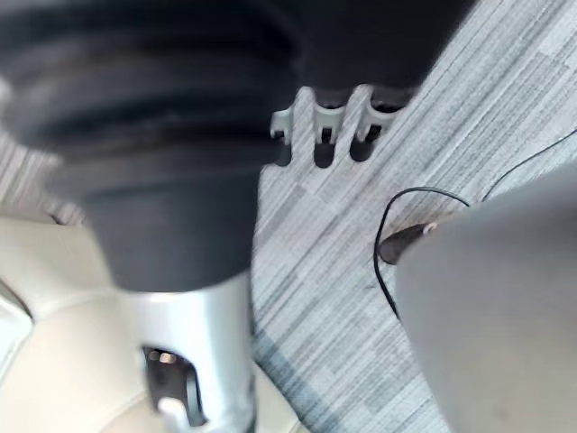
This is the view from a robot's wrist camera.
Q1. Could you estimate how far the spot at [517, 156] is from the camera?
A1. Roughly 0.495 metres.

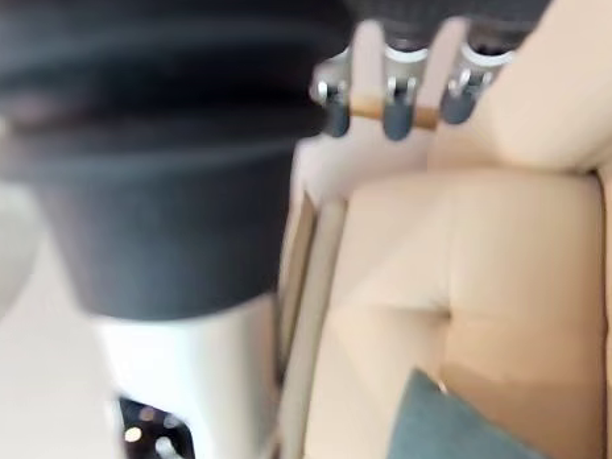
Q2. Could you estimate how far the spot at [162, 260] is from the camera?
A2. Roughly 0.082 metres.

